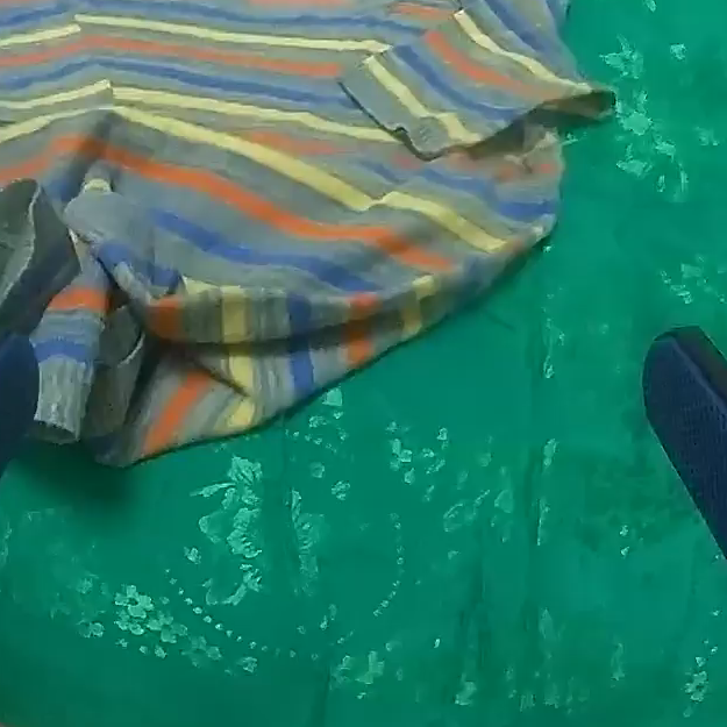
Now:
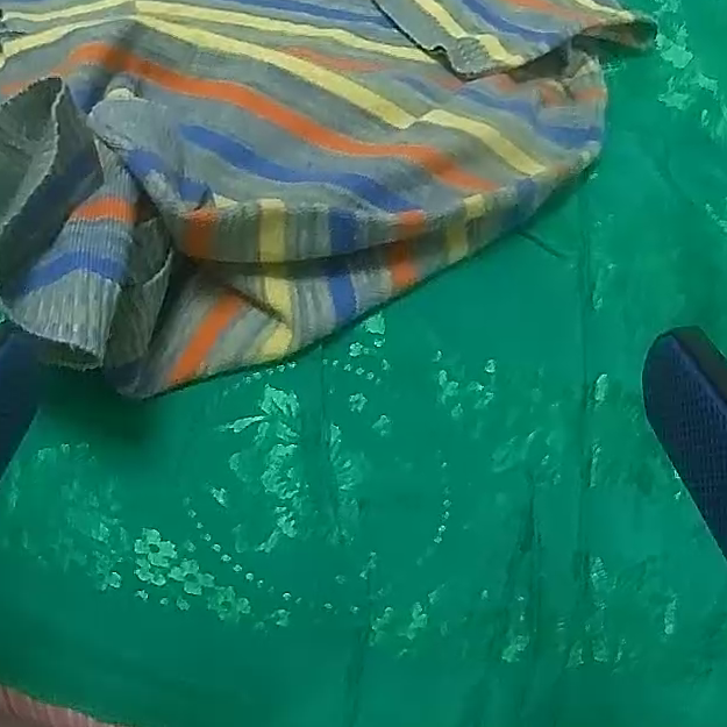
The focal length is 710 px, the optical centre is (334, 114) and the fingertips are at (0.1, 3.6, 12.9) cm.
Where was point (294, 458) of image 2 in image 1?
[258, 520]
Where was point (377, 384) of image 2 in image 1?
[335, 453]
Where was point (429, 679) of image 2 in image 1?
[388, 720]
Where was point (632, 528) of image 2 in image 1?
[579, 581]
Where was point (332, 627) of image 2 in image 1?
[296, 672]
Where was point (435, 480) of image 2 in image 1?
[390, 540]
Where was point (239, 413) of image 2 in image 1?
[207, 480]
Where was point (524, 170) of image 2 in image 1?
[479, 246]
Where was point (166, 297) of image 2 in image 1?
[140, 374]
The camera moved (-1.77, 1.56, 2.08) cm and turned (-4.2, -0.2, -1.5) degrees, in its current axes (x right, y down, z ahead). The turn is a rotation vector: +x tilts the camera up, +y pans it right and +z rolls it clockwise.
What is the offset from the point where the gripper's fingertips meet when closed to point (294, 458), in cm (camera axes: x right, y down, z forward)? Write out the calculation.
Match in image 1: (258, 520)
Lens distortion: too large to triangulate
Depth ≈ 23.0 cm
Right of the camera ≈ -1.4 cm
Down from the camera ≈ 12.2 cm
From the fingertips = (right, down, depth) - fingertips = (-1.4, 12.2, 23.0) - (0.1, 3.6, 12.9) = (-1.5, 8.6, 10.1) cm
If I closed now, would that point be between the fingertips? no
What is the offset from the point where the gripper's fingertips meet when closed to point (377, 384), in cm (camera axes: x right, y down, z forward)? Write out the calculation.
Match in image 1: (335, 453)
Lens distortion: noticeable, but triangulation still works here
Corrected for the turn = (335, 453) rotated by (4.2, 0.2, 1.5) degrees = (329, 391)
Shift in x = 329 - 377 = -48 px
Pixels from centre = 329 - 334 = -5 px
Depth = (focal length * move right - pixels from centre * move ahead) / shift = (710 * (-1.77) - (-5) * 2.08) / (-48) = (-1256.7 - (-10.4)) / (-48) = -1246.3 / (-48) = 26.0 cm
Right of the camera ≈ 1.6 cm
Down from the camera ≈ 10.4 cm
From the fingertips = (right, down, depth) - fingertips = (1.6, 10.4, 26.0) - (0.1, 3.6, 12.9) = (1.5, 6.8, 13.1) cm
If I closed now, would that point be between the fingertips? no
